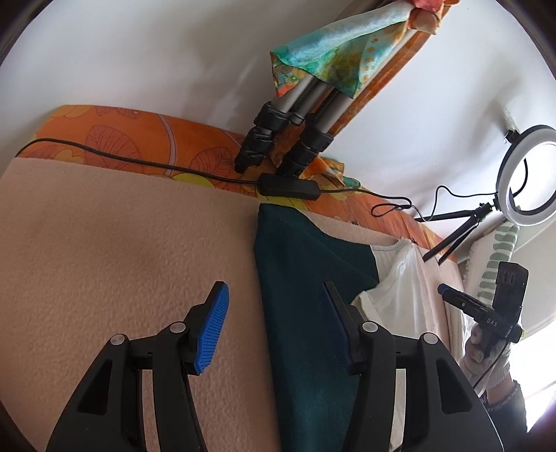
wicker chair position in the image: Not found
which nearer pixel (230, 55) or pixel (103, 258): pixel (103, 258)
pixel (425, 324) compared to the dark green garment, nearer: dark green garment
